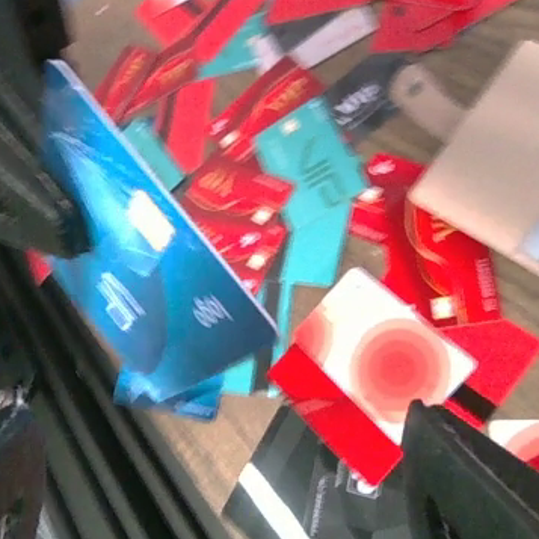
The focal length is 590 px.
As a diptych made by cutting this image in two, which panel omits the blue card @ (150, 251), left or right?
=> Right.
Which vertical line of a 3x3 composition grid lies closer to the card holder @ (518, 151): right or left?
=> Right.
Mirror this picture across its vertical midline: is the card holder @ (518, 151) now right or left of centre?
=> Left.
